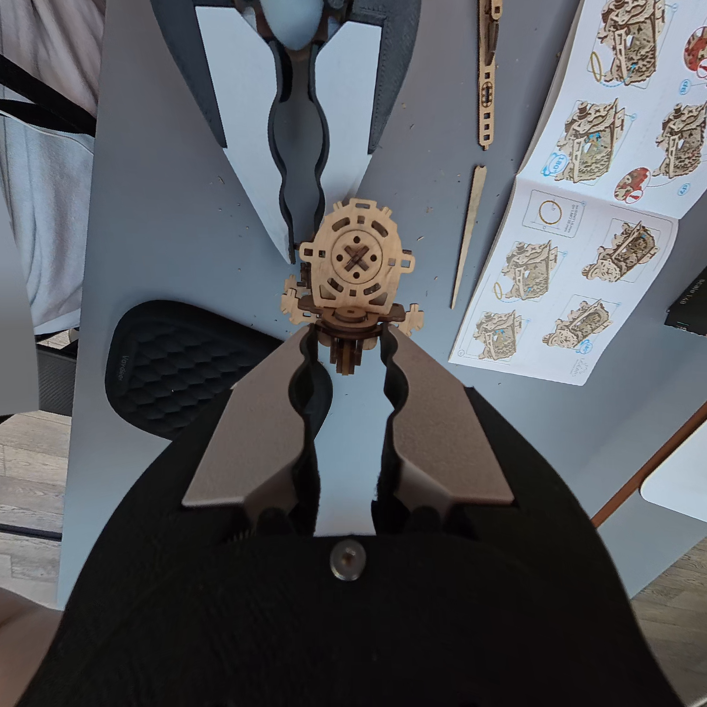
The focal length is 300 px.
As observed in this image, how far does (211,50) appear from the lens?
0.356 ft

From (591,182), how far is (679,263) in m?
0.116

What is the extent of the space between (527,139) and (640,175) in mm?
87

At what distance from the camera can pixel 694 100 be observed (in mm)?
196

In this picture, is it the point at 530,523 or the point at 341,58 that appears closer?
the point at 530,523

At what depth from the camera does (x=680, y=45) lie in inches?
7.27

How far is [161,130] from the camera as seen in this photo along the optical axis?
0.640ft

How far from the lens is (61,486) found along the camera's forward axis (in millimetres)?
1213

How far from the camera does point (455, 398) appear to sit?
0.296 feet

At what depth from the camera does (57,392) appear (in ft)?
1.299

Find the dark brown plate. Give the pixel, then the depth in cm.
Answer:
(348, 315), 13.5 cm

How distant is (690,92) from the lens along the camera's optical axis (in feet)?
0.636

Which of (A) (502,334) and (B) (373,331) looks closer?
(B) (373,331)

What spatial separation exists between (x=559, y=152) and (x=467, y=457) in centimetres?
23.8

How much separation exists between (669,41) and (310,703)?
13.52 inches

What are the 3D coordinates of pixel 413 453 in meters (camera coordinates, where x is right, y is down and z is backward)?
(0.015, 0.025, -0.073)

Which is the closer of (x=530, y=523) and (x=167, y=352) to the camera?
(x=530, y=523)

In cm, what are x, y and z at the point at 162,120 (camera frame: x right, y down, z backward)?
(-12.4, -15.2, -19.3)
